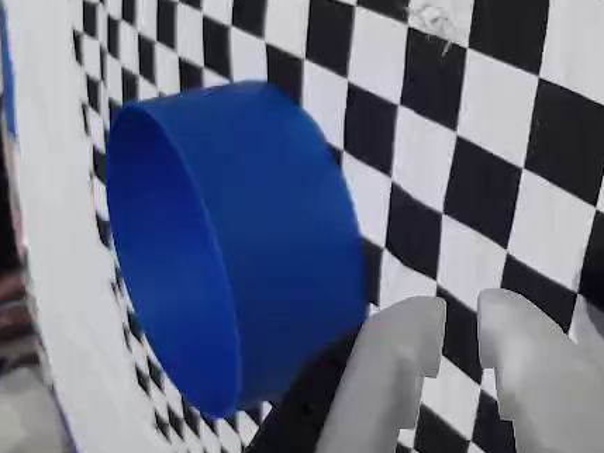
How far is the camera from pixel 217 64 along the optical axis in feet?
0.828

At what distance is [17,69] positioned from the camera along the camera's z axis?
0.525 metres

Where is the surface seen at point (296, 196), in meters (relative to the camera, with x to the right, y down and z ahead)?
(-0.001, -0.008, 0.200)

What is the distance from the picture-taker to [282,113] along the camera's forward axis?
213 mm

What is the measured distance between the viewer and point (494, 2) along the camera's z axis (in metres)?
0.148

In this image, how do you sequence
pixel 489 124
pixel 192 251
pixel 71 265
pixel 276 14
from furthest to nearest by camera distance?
pixel 71 265
pixel 192 251
pixel 276 14
pixel 489 124

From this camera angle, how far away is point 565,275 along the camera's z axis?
15.3 cm

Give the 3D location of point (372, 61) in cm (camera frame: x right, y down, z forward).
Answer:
(1.7, -4.1, 18.7)

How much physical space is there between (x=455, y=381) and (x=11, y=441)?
4.199 ft

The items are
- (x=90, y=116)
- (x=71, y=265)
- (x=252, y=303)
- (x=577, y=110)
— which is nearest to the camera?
(x=577, y=110)

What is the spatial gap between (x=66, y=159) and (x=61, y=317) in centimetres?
18.6

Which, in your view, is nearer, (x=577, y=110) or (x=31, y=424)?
(x=577, y=110)

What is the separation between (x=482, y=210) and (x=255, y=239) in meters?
0.057

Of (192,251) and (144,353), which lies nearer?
(192,251)

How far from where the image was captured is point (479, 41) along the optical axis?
155mm

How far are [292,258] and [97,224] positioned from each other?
0.254m

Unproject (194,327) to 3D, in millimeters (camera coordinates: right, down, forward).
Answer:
(-40, 37, 276)

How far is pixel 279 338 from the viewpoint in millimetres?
199

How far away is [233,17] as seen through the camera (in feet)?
0.779

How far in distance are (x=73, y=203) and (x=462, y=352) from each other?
33.3cm

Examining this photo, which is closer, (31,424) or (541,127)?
(541,127)

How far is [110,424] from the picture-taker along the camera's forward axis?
0.553m

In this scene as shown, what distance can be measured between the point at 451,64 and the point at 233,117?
0.067 m
